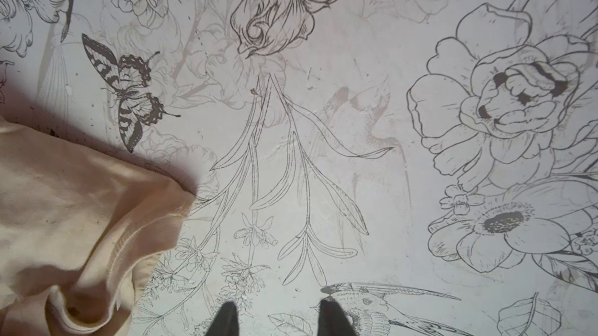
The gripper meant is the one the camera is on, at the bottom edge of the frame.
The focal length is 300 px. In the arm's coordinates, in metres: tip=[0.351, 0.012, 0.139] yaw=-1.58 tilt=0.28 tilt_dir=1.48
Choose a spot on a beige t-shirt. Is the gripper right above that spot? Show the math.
Beige t-shirt: at (52, 220)
Going straight down, the gripper lands at: (334, 144)
Error right in the picture ≈ -0.211 m
Error up in the picture ≈ -0.066 m
Picture right, in the arm's axes = (cos(yaw), sin(yaw)) = (cos(-1.58), sin(-1.58)) = (-0.009, -1.000)
Picture up, in the arm's axes = (-sin(yaw), cos(yaw)) = (1.000, -0.009)
Move = error right * picture right + error up * picture up = -0.211 * (-0.009, -1.000) + (-0.066) * (1.000, -0.009) = (-0.064, 0.212) m
Goal = tip + move = (0.351, 0.012) + (-0.064, 0.212) = (0.287, 0.224) m
Length of the move = sqrt((-0.064)^2 + 0.212^2) = 0.221 m
Lined up (within 0.02 m)? 0.221 >= 0.02, so no
